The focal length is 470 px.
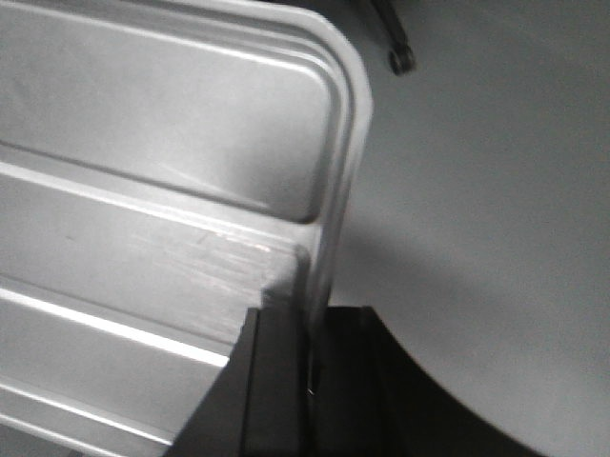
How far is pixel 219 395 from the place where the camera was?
7.8 cm

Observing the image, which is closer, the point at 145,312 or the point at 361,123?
the point at 361,123

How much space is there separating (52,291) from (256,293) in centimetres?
6.6

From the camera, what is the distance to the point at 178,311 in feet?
0.457

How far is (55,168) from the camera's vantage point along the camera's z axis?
0.436ft

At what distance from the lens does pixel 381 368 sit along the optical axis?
0.270ft

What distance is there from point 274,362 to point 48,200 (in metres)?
0.089

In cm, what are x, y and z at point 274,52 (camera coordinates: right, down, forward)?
(-0.7, -3.8, 11.2)

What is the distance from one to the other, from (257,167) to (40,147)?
64 millimetres

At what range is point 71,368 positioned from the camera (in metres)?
0.151

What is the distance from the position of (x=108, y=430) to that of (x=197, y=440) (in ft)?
0.347

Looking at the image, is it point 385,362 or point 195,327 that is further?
point 195,327

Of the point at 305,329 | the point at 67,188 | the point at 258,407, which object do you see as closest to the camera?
the point at 258,407

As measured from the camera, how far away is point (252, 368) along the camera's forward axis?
0.284 feet

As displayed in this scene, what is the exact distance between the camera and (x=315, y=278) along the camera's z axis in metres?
0.112

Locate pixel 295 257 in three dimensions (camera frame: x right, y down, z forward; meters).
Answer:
(-0.002, 0.012, 0.122)

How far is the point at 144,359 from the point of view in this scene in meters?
0.145

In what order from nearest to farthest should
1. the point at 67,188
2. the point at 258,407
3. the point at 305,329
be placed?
1. the point at 258,407
2. the point at 305,329
3. the point at 67,188

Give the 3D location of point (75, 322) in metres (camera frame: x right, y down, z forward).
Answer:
(-0.069, 0.034, 0.144)

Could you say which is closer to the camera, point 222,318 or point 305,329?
point 305,329

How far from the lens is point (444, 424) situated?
6.6 cm

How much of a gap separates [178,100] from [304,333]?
68 mm

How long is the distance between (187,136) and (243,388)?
0.070m
